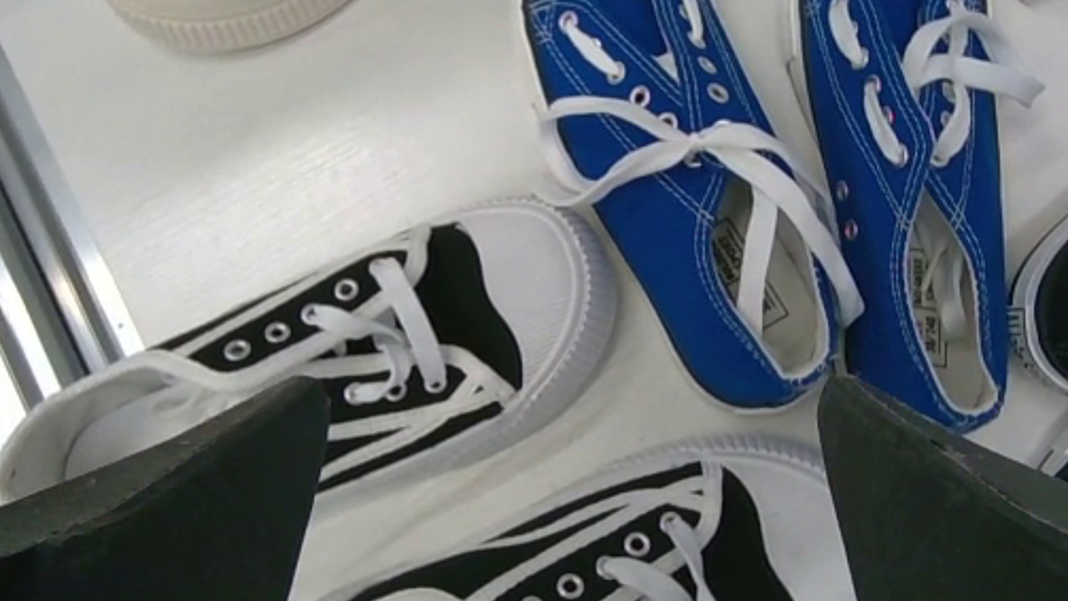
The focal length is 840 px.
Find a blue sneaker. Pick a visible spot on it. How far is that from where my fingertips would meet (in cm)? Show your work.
Where the fingertips would meet: at (569, 402), depth ≈ 14.9 cm
Blue sneaker: at (659, 139), depth ≈ 31.5 cm
Forward = object depth - fingertip depth = 31.5 - 14.9 = 16.6 cm
Right of the fingertips ≈ 3.0 cm
Down from the fingertips ≈ -7.7 cm
Straight-line distance = √(forward² + right² + down²) = √(16.6² + 3.0² + (-7.7)²) = 18.5 cm
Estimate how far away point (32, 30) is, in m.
0.418
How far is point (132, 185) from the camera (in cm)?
39.8
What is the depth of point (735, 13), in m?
0.397
